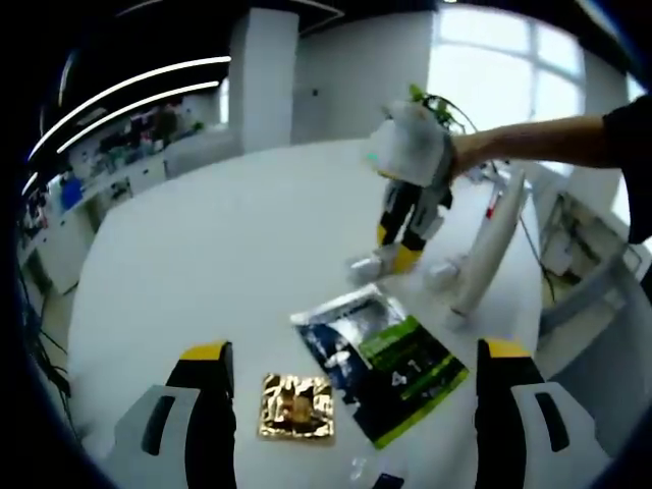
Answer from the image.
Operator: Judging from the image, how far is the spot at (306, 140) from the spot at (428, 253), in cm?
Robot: Estimated: 318.0 centimetres.
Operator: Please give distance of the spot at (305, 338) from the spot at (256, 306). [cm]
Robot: Estimated: 7.3 centimetres.
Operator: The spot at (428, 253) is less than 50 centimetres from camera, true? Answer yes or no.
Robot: yes
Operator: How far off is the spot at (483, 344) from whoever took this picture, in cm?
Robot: Maybe 9.2 centimetres.
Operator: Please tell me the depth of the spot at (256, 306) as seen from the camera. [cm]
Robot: That's 22.7 centimetres.
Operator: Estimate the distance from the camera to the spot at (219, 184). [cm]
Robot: 54.5 centimetres or so.
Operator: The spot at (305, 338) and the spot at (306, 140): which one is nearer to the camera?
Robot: It looks like the spot at (305, 338) is nearer.
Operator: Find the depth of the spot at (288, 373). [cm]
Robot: I'd estimate 16.9 centimetres.
